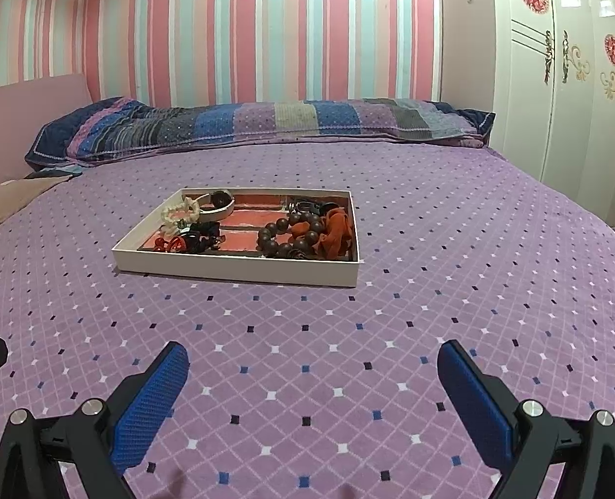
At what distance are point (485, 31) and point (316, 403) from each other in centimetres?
163.2

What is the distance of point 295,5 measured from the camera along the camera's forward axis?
4.348 feet

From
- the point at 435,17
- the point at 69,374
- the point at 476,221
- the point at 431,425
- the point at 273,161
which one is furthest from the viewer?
the point at 435,17

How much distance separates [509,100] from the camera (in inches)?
41.65

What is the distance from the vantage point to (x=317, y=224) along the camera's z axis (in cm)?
41.6

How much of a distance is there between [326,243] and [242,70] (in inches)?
62.50

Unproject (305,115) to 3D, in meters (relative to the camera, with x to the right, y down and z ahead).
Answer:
(-0.009, -0.528, 1.113)

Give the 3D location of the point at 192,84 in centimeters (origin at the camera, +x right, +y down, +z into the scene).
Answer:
(-68.7, -99.3, 153.1)

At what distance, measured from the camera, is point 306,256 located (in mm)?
395

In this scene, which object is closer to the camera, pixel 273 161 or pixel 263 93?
pixel 273 161

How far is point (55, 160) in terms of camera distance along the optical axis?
3.391ft

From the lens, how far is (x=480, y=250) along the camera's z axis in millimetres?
415

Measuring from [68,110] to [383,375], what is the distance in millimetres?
2017

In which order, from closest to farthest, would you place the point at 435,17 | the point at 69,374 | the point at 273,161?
1. the point at 69,374
2. the point at 273,161
3. the point at 435,17

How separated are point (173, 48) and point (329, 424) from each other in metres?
1.980

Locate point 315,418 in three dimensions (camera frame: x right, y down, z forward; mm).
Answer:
(6, 125, 200)

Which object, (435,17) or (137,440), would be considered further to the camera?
(435,17)

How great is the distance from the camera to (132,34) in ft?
4.280

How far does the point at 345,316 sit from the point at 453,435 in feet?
0.536

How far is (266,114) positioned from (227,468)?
3.848 ft

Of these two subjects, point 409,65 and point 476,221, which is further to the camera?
point 409,65

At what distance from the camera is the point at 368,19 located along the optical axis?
54.15 inches

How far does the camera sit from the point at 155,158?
1.031 m
